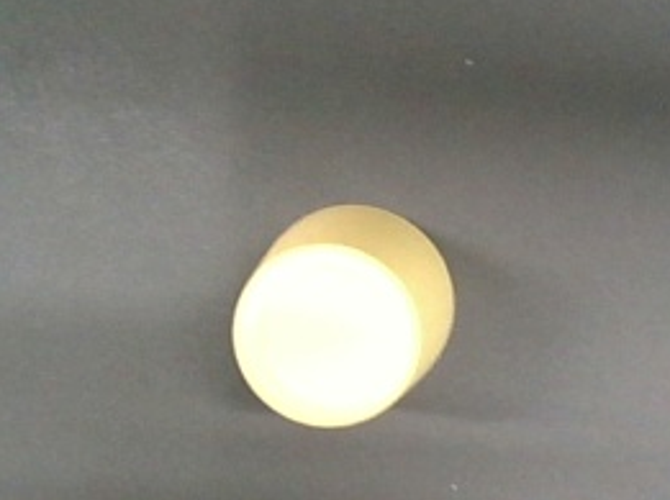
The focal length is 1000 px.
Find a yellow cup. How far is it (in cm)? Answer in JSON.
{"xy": [340, 326], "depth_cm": 30.2}
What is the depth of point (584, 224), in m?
0.385
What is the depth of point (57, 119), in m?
0.379
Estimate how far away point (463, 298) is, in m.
0.389
